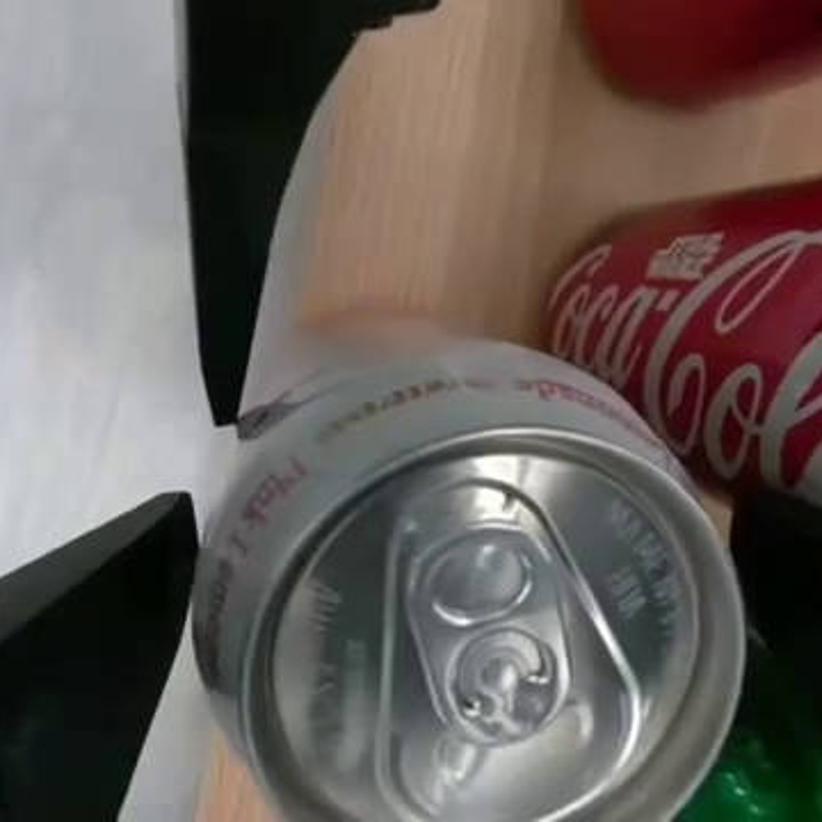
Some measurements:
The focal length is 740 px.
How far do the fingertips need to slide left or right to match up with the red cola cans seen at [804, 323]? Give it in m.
Right by 0.045 m
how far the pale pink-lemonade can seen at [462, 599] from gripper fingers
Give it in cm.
2.5 cm
